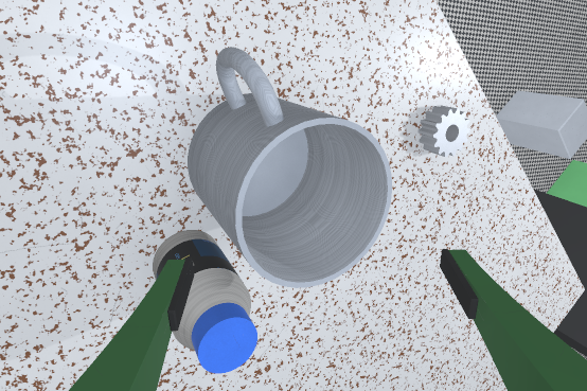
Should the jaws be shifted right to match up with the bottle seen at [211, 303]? no
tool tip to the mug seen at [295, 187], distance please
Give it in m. 0.151 metres
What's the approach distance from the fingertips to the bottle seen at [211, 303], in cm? 4.4 centimetres
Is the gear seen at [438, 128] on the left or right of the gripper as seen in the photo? right
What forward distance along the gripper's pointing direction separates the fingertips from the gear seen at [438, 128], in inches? 7.3 inches
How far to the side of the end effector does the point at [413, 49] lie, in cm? right by 8.9 centimetres
